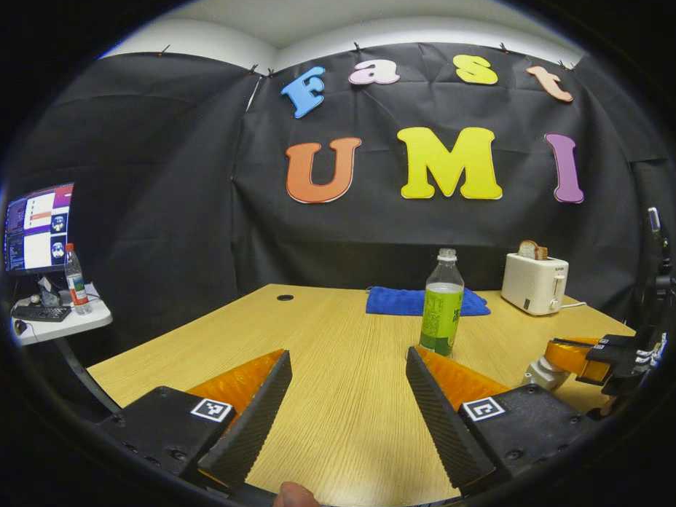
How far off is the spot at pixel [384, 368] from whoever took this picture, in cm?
30.6
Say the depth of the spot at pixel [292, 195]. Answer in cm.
81.5
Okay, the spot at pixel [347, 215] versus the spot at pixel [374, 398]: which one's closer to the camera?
spot at pixel [374, 398]
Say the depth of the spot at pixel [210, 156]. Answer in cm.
76.4
